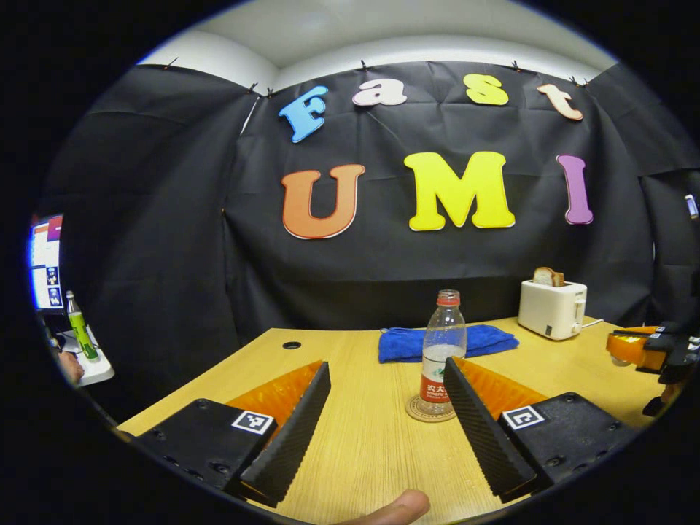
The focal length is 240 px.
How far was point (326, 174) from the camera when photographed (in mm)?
746

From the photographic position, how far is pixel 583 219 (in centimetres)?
47.0

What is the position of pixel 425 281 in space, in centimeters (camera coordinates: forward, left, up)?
(64.7, -21.7, -6.1)

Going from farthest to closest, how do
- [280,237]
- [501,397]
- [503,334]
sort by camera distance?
[280,237] > [503,334] > [501,397]

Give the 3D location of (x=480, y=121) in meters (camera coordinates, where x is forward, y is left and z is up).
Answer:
(0.591, -0.433, 0.584)

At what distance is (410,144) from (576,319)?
76.7cm

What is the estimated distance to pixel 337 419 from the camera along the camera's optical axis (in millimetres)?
267

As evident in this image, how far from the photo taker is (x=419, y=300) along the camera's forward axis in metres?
0.656

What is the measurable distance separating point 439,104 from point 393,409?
3.341 ft

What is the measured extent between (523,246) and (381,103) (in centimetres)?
78.2

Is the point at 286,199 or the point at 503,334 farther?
the point at 286,199

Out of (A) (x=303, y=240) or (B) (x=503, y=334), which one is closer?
(B) (x=503, y=334)

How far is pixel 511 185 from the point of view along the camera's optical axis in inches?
22.50

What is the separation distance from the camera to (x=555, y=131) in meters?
0.505

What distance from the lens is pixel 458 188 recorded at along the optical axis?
0.619m

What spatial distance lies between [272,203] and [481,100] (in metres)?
0.908

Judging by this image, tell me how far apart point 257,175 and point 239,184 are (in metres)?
0.083

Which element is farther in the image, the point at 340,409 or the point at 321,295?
the point at 321,295

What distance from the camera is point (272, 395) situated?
0.317 ft

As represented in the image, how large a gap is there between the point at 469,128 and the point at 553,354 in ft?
2.681

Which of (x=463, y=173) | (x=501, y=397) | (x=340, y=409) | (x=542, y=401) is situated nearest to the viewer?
(x=542, y=401)

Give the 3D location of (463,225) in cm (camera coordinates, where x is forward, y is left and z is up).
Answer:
(62.1, -33.0, 12.7)

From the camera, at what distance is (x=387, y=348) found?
50.1 centimetres
